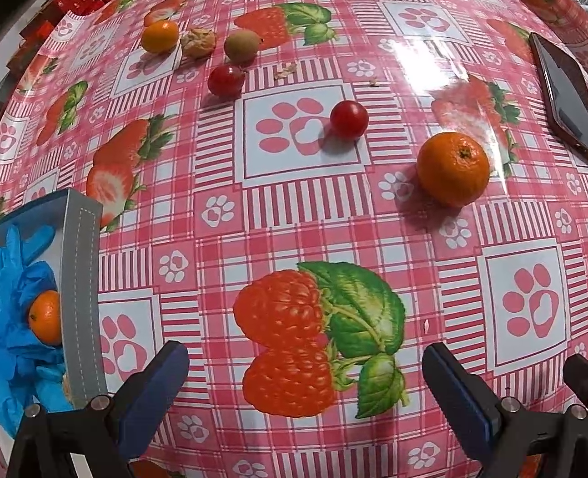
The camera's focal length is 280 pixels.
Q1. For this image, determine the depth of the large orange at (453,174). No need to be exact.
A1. about 0.11 meters

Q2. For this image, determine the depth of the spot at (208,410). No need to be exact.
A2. about 0.13 meters

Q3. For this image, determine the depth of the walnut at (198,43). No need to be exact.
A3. about 0.17 meters

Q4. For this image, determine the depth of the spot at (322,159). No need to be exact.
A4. about 0.15 meters

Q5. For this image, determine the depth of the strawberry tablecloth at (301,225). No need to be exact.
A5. about 0.15 meters

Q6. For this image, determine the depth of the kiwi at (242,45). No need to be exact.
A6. about 0.16 meters

